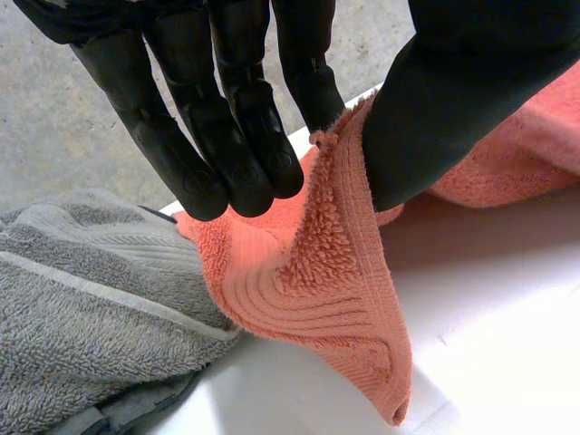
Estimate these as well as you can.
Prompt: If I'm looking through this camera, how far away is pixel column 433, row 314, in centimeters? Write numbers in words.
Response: eighteen centimetres

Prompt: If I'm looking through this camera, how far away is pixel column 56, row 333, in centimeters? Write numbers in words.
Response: eighteen centimetres

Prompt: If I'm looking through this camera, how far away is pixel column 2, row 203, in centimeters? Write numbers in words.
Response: fifty-three centimetres

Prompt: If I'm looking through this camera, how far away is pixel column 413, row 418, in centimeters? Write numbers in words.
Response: fourteen centimetres

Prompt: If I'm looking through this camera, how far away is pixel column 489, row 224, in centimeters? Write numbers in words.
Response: twenty-one centimetres

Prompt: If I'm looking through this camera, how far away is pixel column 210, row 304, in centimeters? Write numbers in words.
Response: twenty-two centimetres

